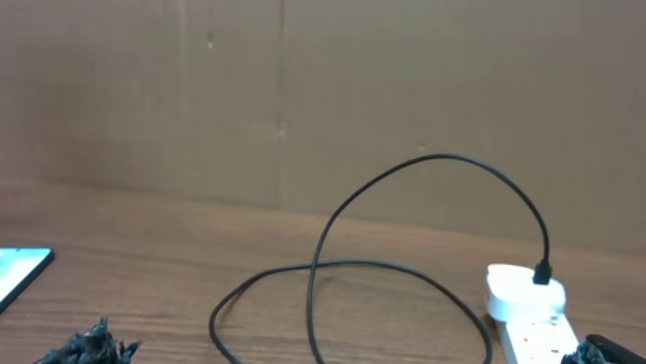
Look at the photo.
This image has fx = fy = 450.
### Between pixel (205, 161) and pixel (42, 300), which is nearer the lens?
That's pixel (42, 300).

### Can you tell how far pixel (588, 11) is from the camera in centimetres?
Roughly 49.2 centimetres from the viewpoint.

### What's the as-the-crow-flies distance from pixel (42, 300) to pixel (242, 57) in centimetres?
My estimate is 35.6 centimetres.

